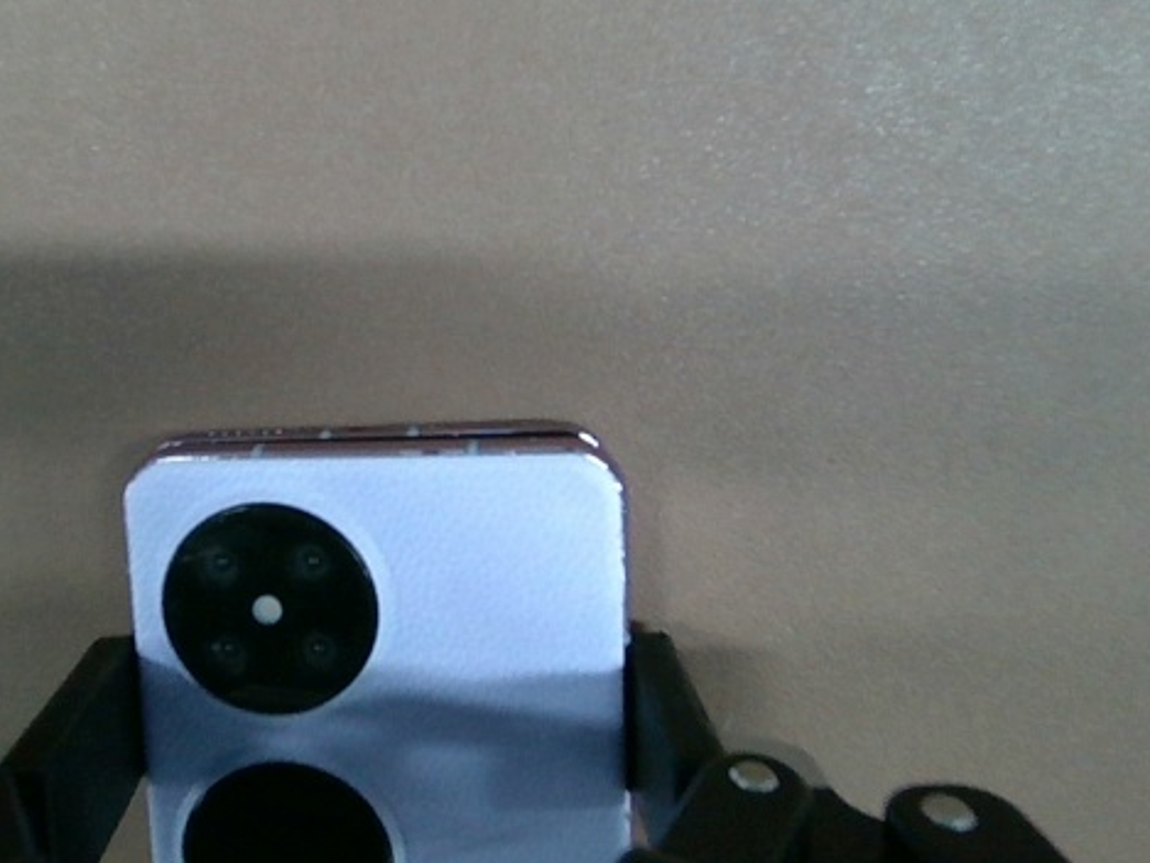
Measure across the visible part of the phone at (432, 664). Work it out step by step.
Physical size: about 6.9 cm
Opposite edges: (144, 671), (624, 661)
Apparent size = sqrt((624 - 144)^2 + (671 - 661)^2) = 480 px
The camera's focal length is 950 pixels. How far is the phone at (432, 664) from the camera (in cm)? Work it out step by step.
Depth = focal length * physical size / apparent size = 950 * 6.9 / 480 = 13.7 cm
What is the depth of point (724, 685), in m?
0.149
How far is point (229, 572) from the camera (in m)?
0.134
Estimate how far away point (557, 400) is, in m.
0.146
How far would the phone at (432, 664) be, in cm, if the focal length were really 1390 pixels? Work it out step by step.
Depth = focal length * physical size / apparent size = 1390 * 6.9 / 480 = 20.0 cm
